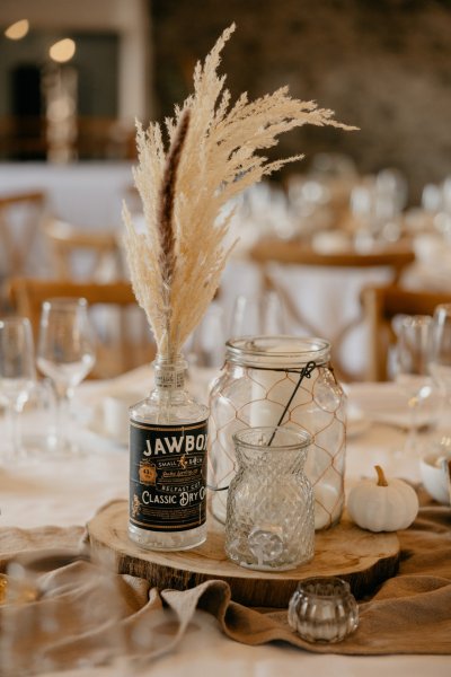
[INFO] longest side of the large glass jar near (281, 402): 0.2 meters
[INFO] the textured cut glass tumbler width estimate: 0.1 meters
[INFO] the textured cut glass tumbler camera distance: 1.6 meters
